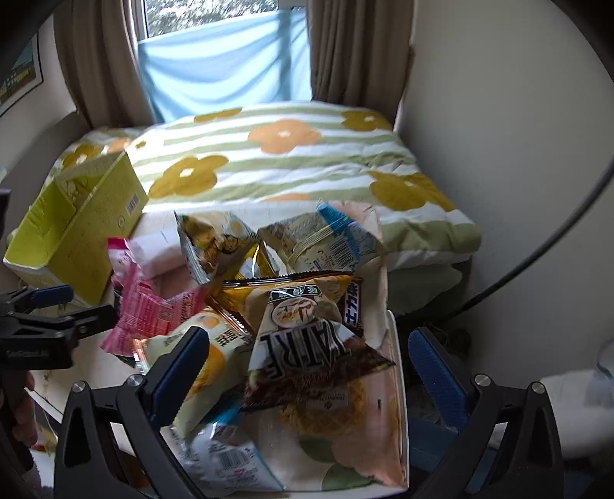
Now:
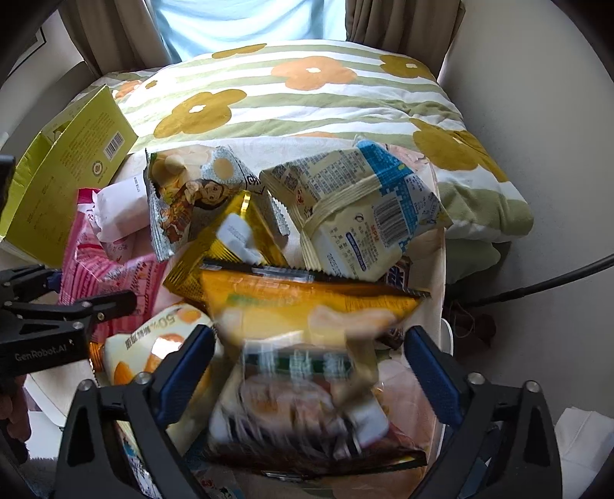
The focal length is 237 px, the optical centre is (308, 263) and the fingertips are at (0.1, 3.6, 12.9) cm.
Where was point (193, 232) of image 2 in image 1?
[220, 268]
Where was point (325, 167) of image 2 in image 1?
[299, 223]
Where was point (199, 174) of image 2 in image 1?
[222, 231]
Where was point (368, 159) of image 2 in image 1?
[324, 216]
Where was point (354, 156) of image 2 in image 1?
[315, 216]
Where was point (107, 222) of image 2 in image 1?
[144, 264]
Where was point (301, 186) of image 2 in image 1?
[285, 236]
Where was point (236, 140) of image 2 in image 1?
[232, 206]
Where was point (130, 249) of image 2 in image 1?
[159, 286]
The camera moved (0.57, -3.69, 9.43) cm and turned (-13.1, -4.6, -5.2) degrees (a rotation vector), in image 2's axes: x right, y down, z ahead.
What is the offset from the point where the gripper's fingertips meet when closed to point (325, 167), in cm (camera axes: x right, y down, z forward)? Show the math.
Same point in image 1: (299, 223)
Lens distortion: small
With the camera's turn undone = (299, 223) rotated by (13.1, 4.6, 5.2) degrees = (325, 164)
Disparity in y = 164 - 167 = -3 px, too small to triangulate
Depth ≈ 13.8 cm
Right of the camera ≈ 1.1 cm
Down from the camera ≈ -6.0 cm
Offset = (right, down, depth) - fingertips = (1.1, -6.0, 13.8) - (0.1, 3.6, 12.9) = (1.0, -9.6, 0.9) cm
Would closing now pinch that exact spot? no
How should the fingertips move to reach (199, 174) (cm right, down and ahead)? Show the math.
Same point in image 1: (222, 231)
Lens distortion: too large to triangulate
Depth ≈ 13.8 cm
Right of the camera ≈ -7.2 cm
Down from the camera ≈ -5.9 cm
Offset = (right, down, depth) - fingertips = (-7.2, -5.9, 13.8) - (0.1, 3.6, 12.9) = (-7.3, -9.5, 0.9) cm
Would closing now pinch that exact spot? no
